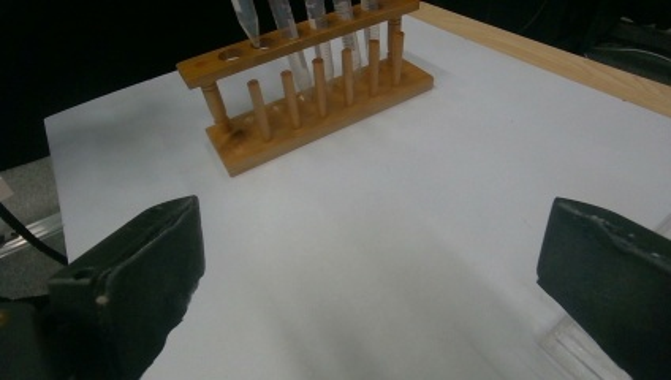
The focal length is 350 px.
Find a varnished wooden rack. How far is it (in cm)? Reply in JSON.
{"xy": [282, 124], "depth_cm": 33.7}
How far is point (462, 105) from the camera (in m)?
0.360
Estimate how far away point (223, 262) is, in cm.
25.2
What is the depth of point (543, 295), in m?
0.217
